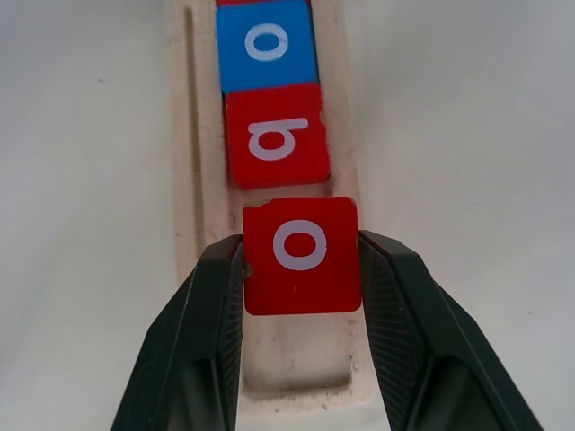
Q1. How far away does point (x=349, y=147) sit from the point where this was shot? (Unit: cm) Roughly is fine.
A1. I'd say 12 cm.

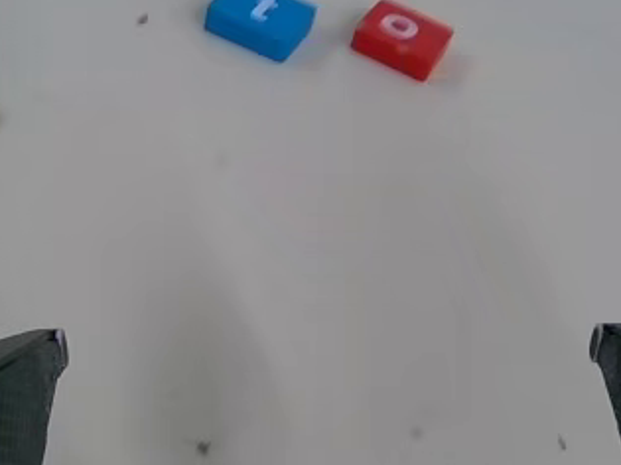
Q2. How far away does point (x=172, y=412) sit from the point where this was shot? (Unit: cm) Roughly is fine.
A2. I'd say 19 cm.

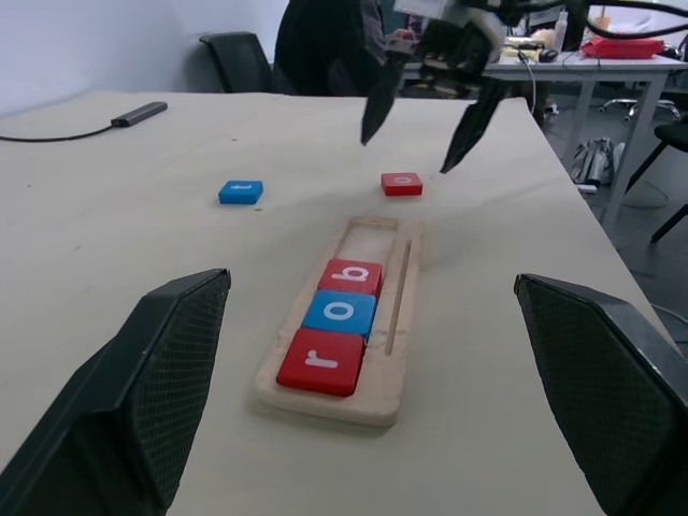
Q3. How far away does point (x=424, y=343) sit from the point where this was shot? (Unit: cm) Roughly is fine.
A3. I'd say 23 cm.

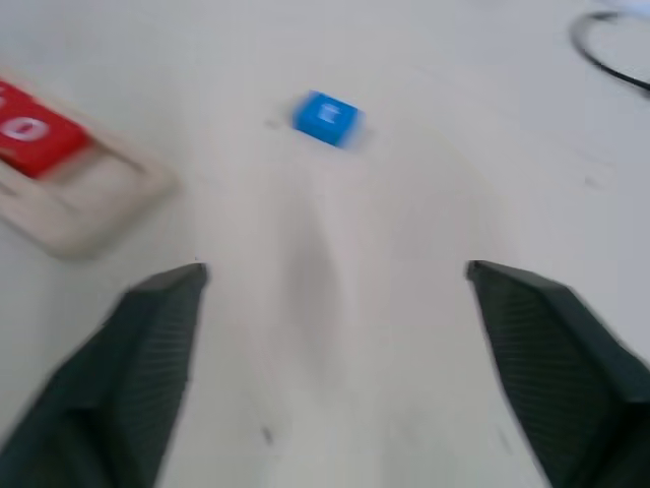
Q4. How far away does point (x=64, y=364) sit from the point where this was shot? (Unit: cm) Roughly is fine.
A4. I'd say 6 cm.

